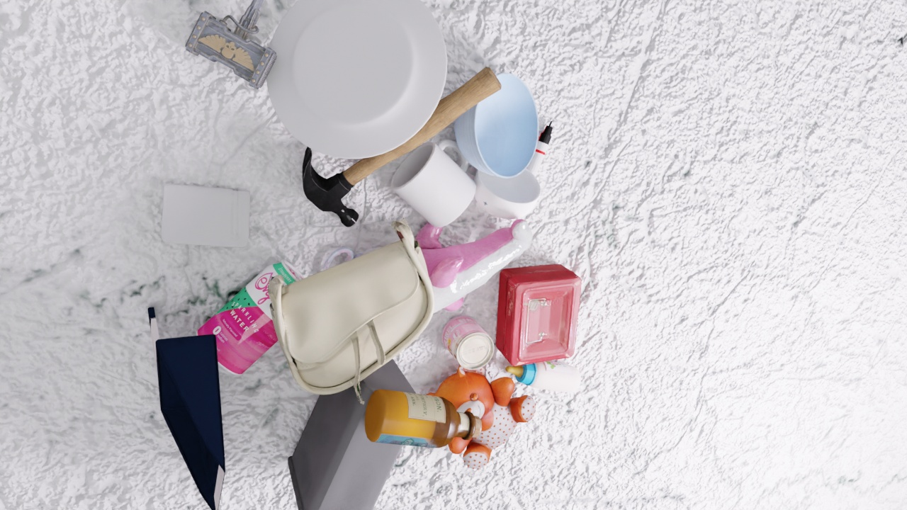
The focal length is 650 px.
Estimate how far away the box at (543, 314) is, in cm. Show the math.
Edge pixels: (539, 265), (539, 362)
Actual size ≈ 16.3 cm
Apparent size = 362 - 265 = 97 px
Depth = focal length · actual size / apparent size = 650 · 16.3 / 97 = 109.2 cm
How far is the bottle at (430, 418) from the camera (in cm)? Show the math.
Edge pixels: (364, 414), (480, 427)
Actual size ≈ 15.7 cm
Apparent size = √((480 - 364)² + (427 - 414)²) = 117 px
Depth = focal length · actual size / apparent size = 650 · 15.7 / 117 = 87.2 cm
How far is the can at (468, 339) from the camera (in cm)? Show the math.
Edge pixels: (450, 319), (486, 364)
Actual size ≈ 9.5 cm
Apparent size = √((486 - 450)² + (364 - 319)²) = 58 px
Depth = focal length · actual size / apparent size = 650 · 9.5 / 58 = 106.5 cm
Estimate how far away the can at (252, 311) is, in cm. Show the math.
Edge pixels: (217, 354), (300, 276)
Actual size ≈ 16.3 cm
Apparent size = √((300 - 217)² + (354 - 276)²) = 114 px
Depth = focal length · actual size / apparent size = 650 · 16.3 / 114 = 92.9 cm
